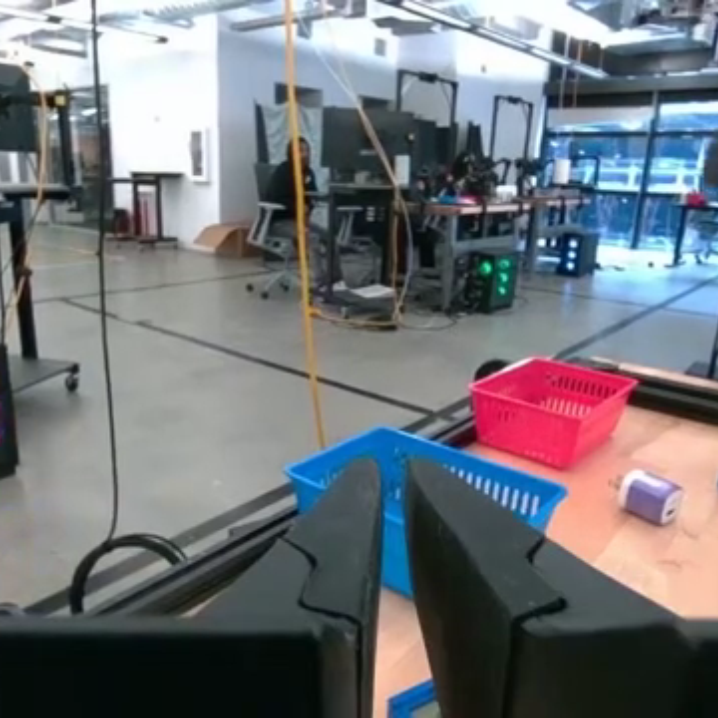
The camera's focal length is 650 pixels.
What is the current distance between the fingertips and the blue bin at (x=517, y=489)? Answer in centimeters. roughly 35.7 centimeters
